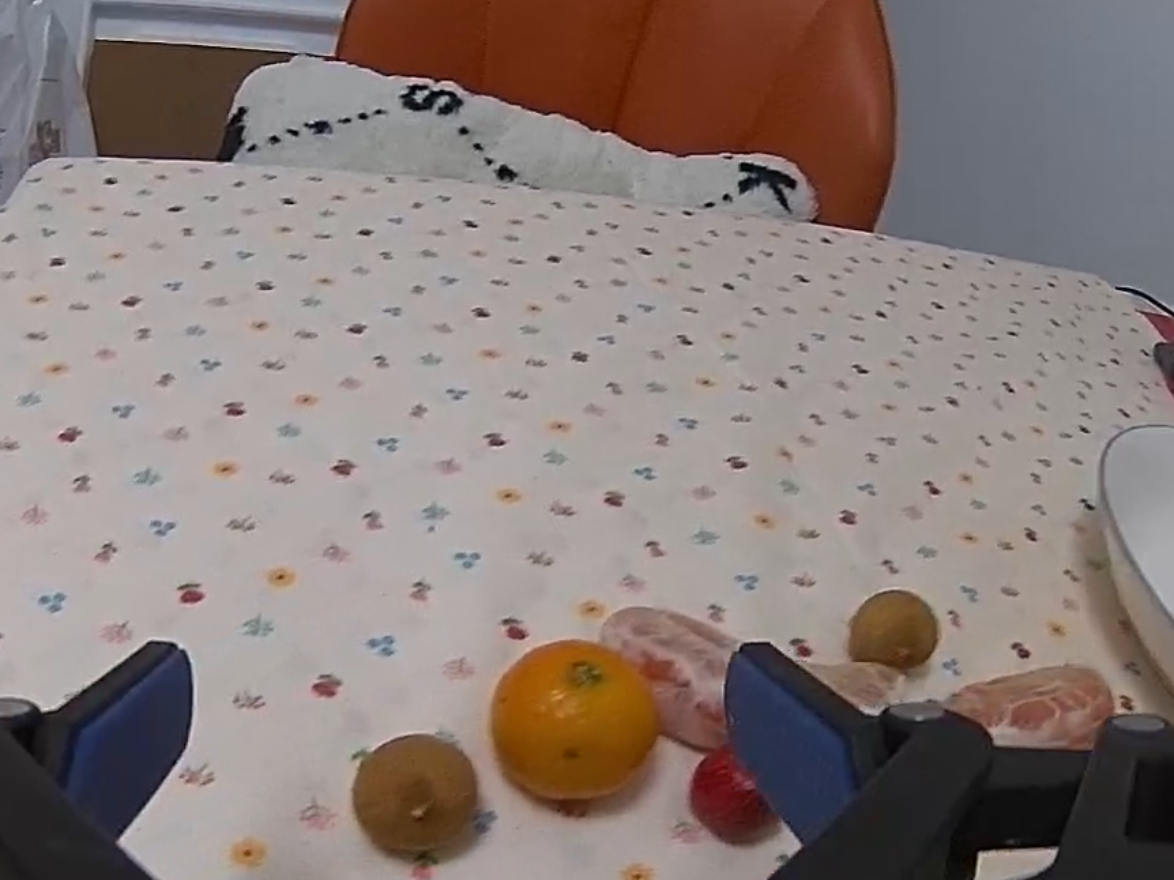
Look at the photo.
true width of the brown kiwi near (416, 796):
2.7 cm.
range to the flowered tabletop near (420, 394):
36.0 cm.
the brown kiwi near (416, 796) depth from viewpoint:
20.2 cm.
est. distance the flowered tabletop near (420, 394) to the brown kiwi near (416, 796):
18.0 cm.
